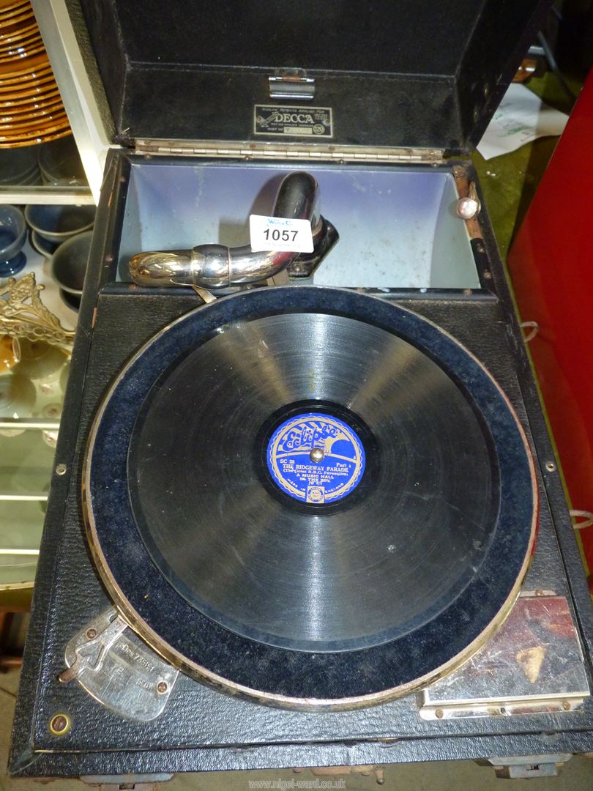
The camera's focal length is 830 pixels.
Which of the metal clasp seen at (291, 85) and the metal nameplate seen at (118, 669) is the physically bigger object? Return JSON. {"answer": "metal nameplate"}
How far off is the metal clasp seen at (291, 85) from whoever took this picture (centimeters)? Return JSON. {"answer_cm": 61.0}
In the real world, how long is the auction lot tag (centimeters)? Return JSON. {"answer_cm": 4.0}
